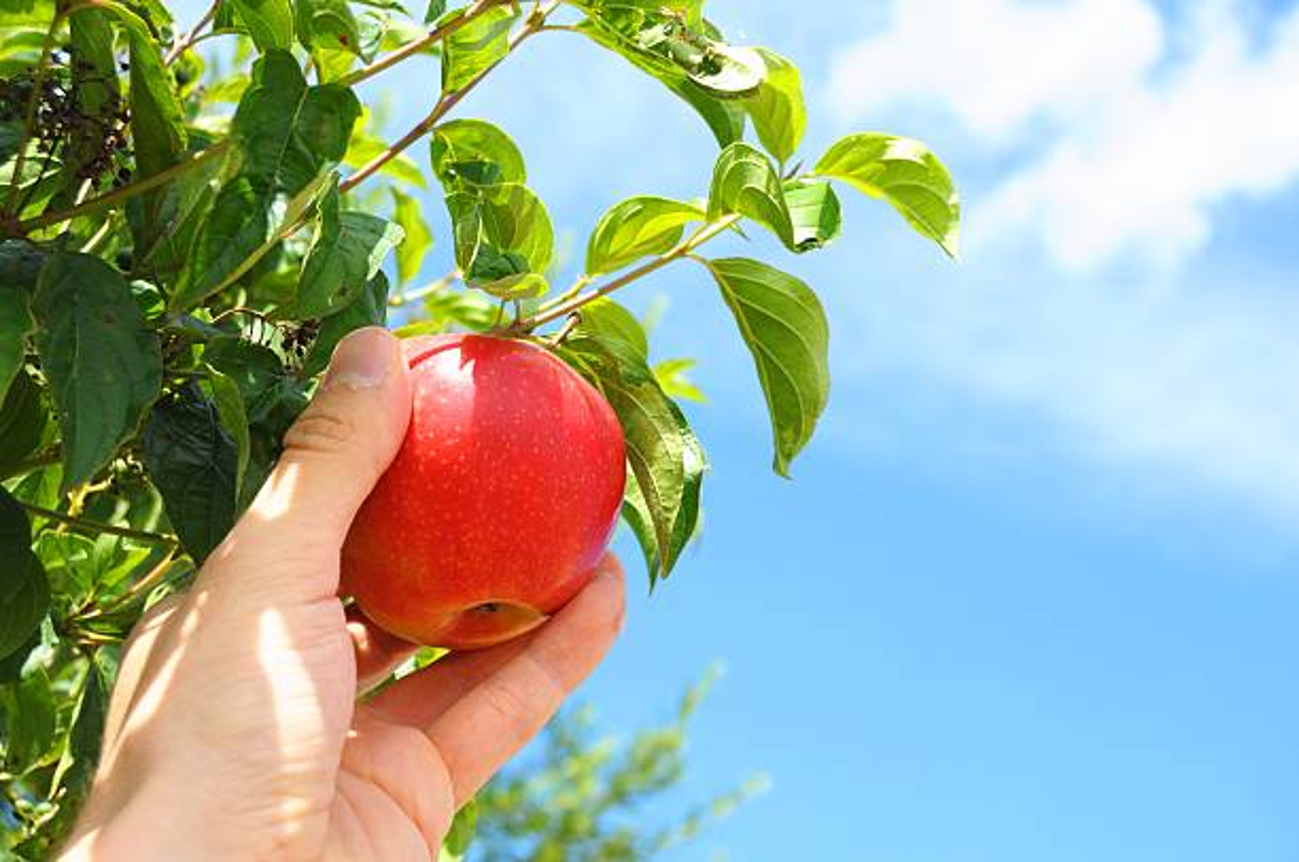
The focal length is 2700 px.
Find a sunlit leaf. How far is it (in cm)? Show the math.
Pixel: (94, 359)
Opposite edges: (81, 255), (102, 466)
Apparent span = √((102 - 81)² + (466 - 255)²) = 212 px
Real span ≈ 4.7 cm
Distance = focal length × real span / apparent span = 2700 × 4.7 / 212 = 59.9 cm
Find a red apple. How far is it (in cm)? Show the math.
Pixel: (487, 495)
Opposite edges: (419, 642), (550, 353)
Apparent span = √((550 - 419)² + (642 - 353)²) = 317 px
Real span ≈ 7.7 cm
Distance = focal length × real span / apparent span = 2700 × 7.7 / 317 = 65.6 cm
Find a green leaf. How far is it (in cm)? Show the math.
Pixel: (646, 449)
Opposite edges: (608, 338), (680, 555)
Apparent span = √((680 - 608)² + (555 - 338)²) = 229 px
Real span ≈ 5.7 cm
Distance = focal length × real span / apparent span = 2700 × 5.7 / 229 = 67.2 cm
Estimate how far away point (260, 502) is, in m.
0.637
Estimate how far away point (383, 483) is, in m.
0.660
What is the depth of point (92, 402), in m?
0.597
